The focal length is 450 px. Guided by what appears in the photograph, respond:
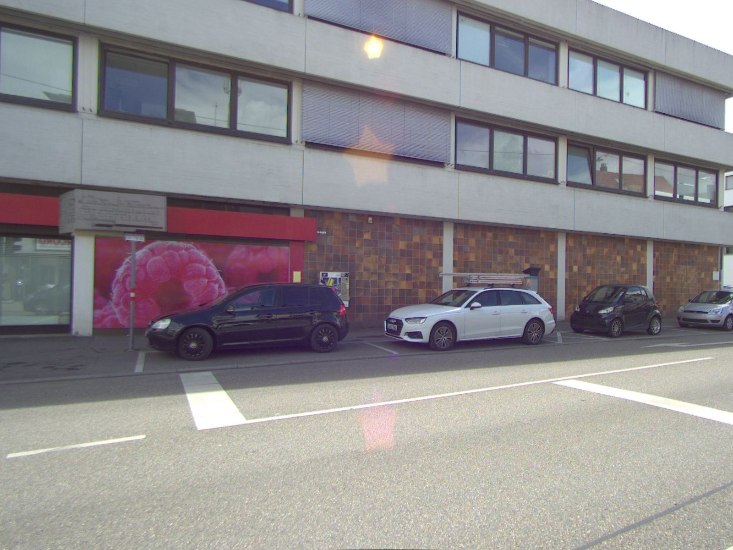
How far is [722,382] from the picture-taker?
21.0ft

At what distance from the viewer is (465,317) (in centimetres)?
1058

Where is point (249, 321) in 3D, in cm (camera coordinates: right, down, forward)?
(-232, 89, 919)

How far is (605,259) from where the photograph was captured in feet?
60.5

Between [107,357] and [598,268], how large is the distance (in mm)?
17440

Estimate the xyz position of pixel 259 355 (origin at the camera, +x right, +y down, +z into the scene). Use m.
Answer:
(-2.12, 1.54, 9.09)

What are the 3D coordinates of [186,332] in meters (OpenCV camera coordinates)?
(-3.39, 1.04, 8.72)

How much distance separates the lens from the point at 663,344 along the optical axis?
431 inches

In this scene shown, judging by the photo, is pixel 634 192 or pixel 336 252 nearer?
pixel 336 252

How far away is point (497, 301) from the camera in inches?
437

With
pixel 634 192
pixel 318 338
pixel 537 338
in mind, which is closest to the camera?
pixel 318 338

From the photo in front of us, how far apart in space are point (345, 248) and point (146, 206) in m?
5.46

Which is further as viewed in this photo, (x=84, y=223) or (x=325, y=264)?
(x=325, y=264)

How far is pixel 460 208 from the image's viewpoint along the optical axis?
14.9m

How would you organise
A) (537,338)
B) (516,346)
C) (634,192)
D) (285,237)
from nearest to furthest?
1. (516,346)
2. (537,338)
3. (285,237)
4. (634,192)

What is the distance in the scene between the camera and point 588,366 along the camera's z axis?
7.83 m

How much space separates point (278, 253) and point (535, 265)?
9762mm

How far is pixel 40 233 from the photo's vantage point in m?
11.5

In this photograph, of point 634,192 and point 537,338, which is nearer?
point 537,338

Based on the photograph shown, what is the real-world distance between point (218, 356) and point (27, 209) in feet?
19.9

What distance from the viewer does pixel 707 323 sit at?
16492mm

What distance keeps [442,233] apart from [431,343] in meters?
5.94

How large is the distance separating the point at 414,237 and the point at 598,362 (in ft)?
25.6
